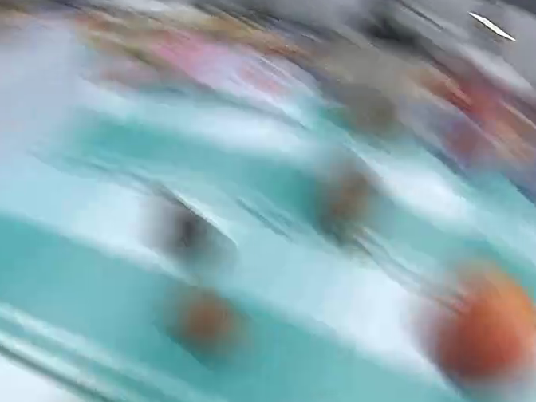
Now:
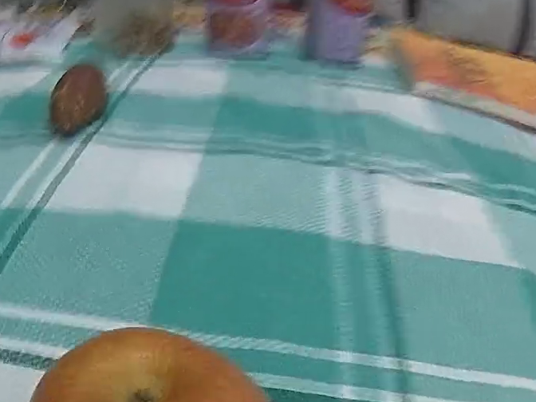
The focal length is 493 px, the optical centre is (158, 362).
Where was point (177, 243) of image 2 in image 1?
out of view
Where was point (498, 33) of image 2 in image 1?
out of view
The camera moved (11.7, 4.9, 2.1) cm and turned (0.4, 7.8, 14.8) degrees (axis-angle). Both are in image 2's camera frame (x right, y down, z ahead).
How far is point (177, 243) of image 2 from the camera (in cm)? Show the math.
Match in image 1: out of view, so can't triangulate
Depth by eye ≈ 22.3 cm
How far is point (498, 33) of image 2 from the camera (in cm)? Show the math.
Match in image 1: out of view, so can't triangulate
Depth by eye ≈ 79.3 cm
